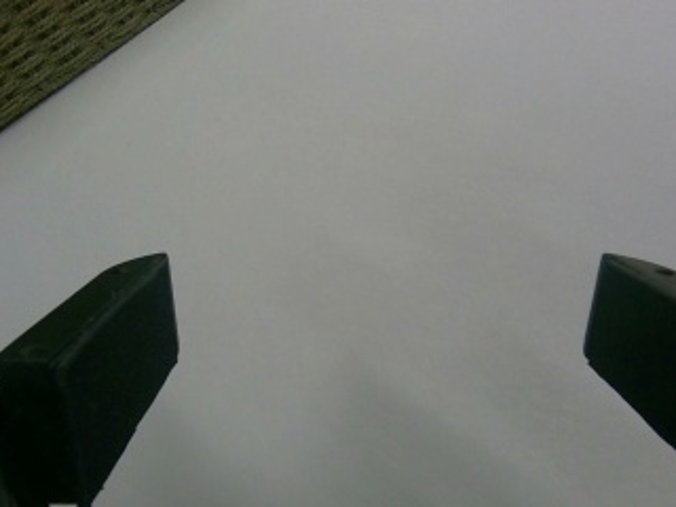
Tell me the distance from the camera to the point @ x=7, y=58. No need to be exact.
31 cm

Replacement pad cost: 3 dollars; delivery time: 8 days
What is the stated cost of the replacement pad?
The replacement pad costs 3 dollars.

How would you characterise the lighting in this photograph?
Dim and soft, with faint shadows

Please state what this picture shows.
The picture shows two dark gripper fingers over a plain whitish surface, with a woven olive-brown item partly visible in the upper left corner.

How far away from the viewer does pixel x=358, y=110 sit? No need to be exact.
27 cm

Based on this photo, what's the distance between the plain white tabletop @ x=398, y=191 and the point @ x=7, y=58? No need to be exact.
29 cm

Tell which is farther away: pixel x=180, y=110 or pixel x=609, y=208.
pixel x=180, y=110

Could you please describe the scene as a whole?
A plain, pale surface fills most of the view, with no objects between the two dark gripper fingers at the left and right edges. In the upper left corner, part of an olive-brown item with a woven texture is visible.

